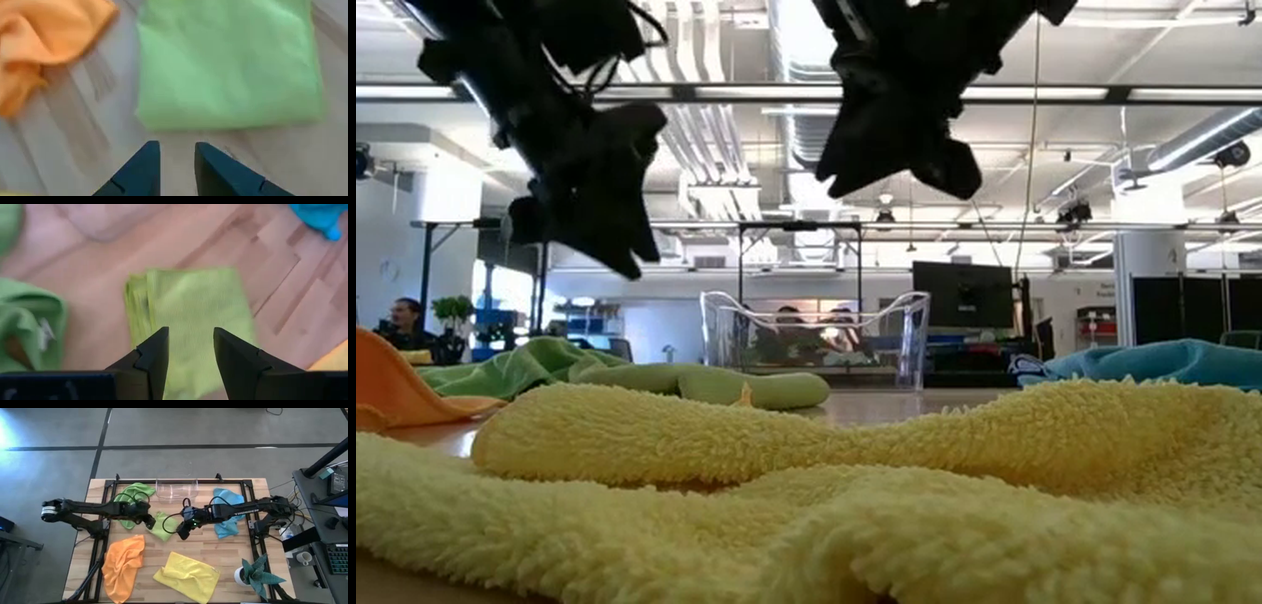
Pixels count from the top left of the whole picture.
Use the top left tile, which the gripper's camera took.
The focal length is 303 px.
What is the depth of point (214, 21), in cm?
28.2
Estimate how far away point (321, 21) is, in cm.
24.4
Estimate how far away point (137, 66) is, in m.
0.30
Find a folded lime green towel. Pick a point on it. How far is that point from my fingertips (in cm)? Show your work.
Where the fingertips would meet: at (185, 154), depth ≈ 10.9 cm
Folded lime green towel: at (230, 50), depth ≈ 26.8 cm
Ahead = object depth - fingertip depth = 26.8 - 10.9 = 15.9 cm
Right of the fingertips ≈ 5.6 cm
Down from the fingertips ≈ -6.6 cm
Straight-line distance = sqrt(ahead^2 + right^2 + down^2) = sqrt(15.9^2 + 5.6^2 + (-6.6)^2) = 18.1 cm
